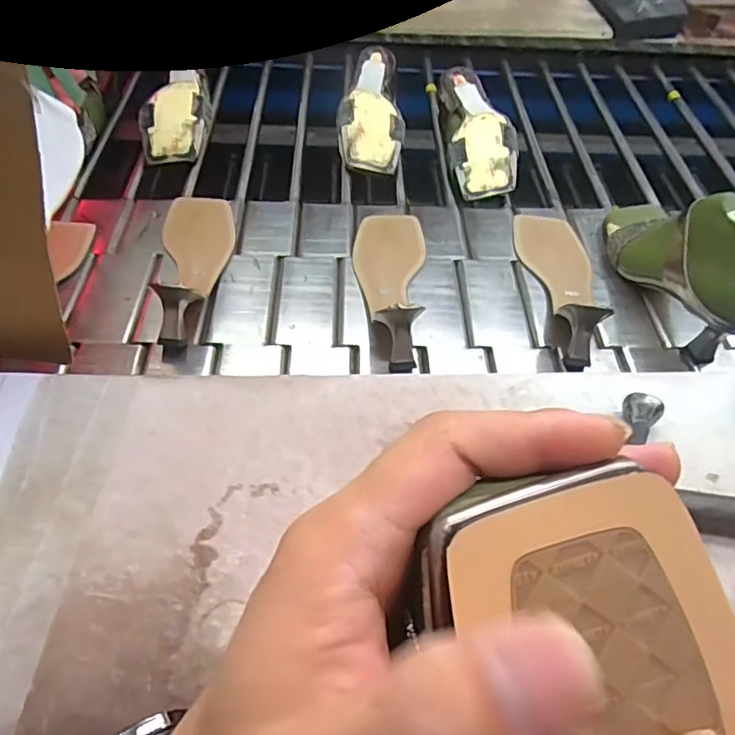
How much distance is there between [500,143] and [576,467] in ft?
2.110

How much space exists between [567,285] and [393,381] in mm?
260

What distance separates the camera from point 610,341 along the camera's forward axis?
575mm

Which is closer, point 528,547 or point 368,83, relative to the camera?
point 528,547

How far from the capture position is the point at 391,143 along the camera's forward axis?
725 millimetres

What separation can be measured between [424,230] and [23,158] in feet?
1.334

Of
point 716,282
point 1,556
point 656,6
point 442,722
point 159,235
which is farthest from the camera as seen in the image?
point 656,6

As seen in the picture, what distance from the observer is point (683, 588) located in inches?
5.81

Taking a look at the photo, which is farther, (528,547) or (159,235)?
(159,235)

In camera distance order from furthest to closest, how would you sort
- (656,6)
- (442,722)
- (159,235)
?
(656,6), (159,235), (442,722)

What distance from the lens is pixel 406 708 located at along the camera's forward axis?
98 millimetres

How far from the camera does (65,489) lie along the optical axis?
1.258 ft

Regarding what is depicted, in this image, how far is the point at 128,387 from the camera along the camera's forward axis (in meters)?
0.443

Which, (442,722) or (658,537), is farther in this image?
(658,537)

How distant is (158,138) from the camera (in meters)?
0.713

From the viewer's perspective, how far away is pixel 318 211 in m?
0.678

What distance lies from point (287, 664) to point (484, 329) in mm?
475

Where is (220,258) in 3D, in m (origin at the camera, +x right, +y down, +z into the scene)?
(-0.154, -0.114, 0.607)

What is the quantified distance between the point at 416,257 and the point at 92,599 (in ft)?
1.435

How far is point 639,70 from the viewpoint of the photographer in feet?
3.251

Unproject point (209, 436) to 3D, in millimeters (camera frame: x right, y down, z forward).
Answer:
(-113, 50, 416)

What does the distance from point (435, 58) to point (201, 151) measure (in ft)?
1.523

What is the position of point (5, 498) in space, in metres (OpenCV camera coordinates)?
(-0.237, 0.086, 0.379)
